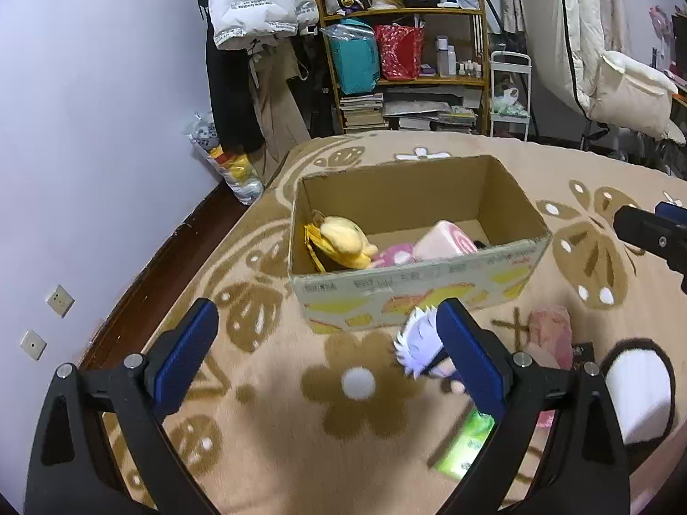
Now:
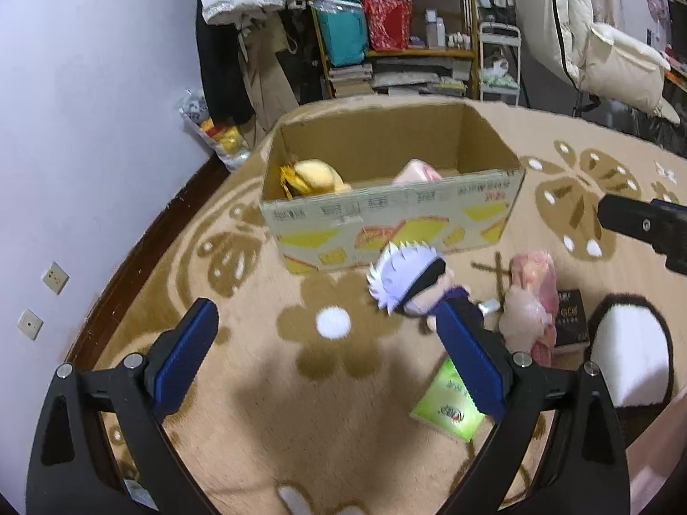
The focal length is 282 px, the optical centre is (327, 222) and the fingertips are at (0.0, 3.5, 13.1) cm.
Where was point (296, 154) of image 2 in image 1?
[320, 211]
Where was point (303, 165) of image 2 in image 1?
[329, 227]
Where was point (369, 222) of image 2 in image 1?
[399, 292]
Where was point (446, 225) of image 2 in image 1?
[471, 289]
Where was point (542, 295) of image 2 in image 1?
[558, 353]
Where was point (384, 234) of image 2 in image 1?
[411, 301]
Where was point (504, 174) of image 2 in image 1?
[531, 241]
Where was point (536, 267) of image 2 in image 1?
[554, 325]
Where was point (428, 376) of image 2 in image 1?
[448, 432]
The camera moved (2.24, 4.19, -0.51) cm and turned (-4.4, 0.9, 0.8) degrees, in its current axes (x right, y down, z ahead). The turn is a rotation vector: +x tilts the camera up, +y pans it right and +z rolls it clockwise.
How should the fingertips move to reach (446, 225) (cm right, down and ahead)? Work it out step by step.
Same point in image 1: (471, 289)
Lens distortion: too large to triangulate
Estimated depth: about 25.6 cm
Right of the camera: about 11.5 cm
Down from the camera: about 0.3 cm
From the fingertips = (right, down, depth) - fingertips = (11.5, 0.3, 25.6) - (0.0, 3.5, 13.1) = (11.5, -3.2, 12.5) cm
If I closed now, would that point be between the fingertips? no
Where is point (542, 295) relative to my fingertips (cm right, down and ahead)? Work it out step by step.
Same point in image 1: (558, 353)
Lens distortion: too large to triangulate
Estimated depth: about 20.2 cm
Right of the camera: about 20.3 cm
Down from the camera: about 6.9 cm
From the fingertips = (right, down, depth) - fingertips = (20.3, 6.9, 20.2) - (0.0, 3.5, 13.1) = (20.3, 3.4, 7.1) cm
If I closed now, would that point be between the fingertips? no
